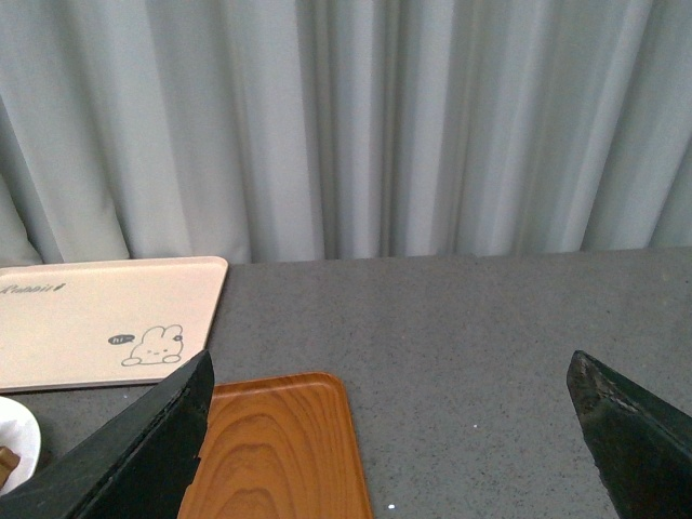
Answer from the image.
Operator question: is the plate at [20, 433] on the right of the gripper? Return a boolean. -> False
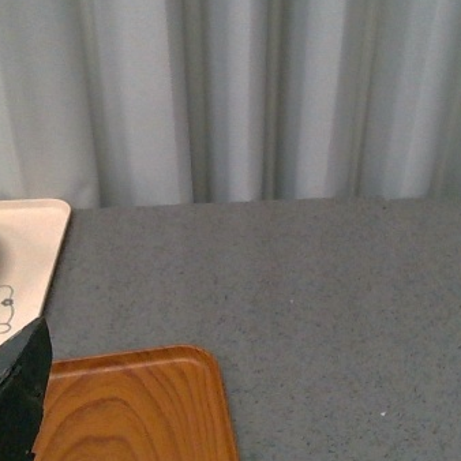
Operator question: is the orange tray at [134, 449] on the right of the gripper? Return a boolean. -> False
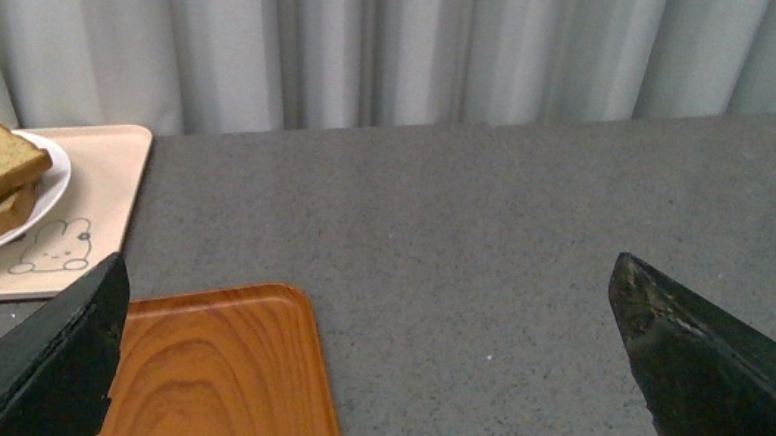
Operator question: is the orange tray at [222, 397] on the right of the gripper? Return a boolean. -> False
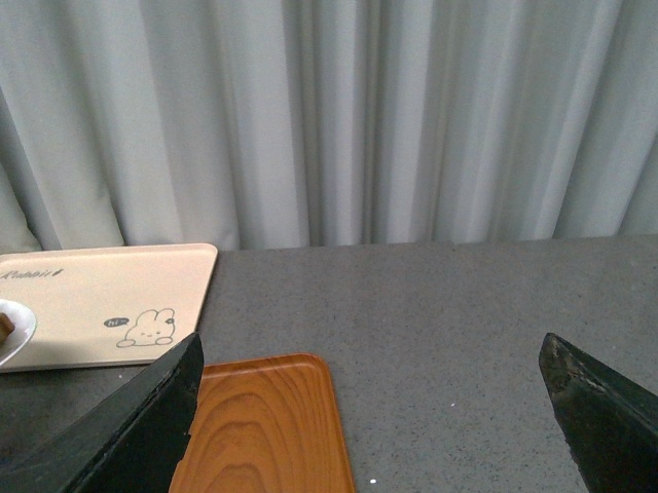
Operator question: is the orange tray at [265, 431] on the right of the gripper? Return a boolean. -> False
